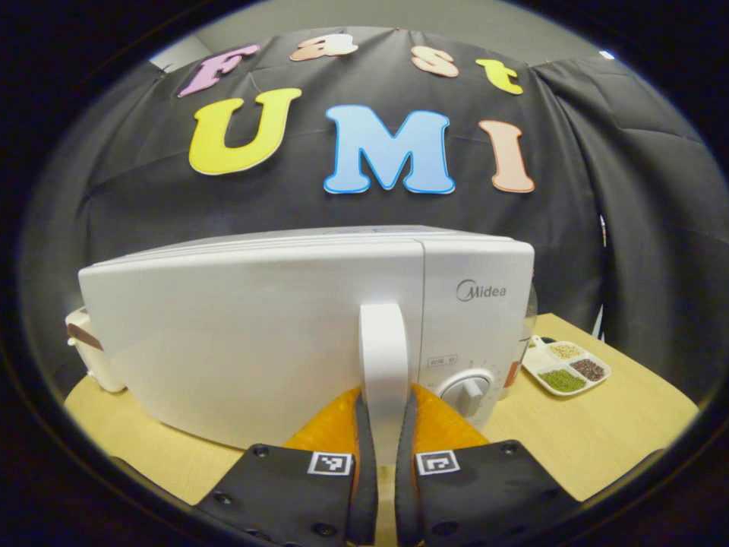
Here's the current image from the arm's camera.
- Find out if the spot at pixel (277, 137) is farther than 27 cm from the camera
- yep
- Straight-line distance, the spot at pixel (523, 339) to the spot at pixel (348, 359)? Roughly is fine.
- 23 cm
- Need the camera-distance difference: the spot at pixel (523, 339) minus the spot at pixel (412, 301). Roughly is fine.
- 11 cm
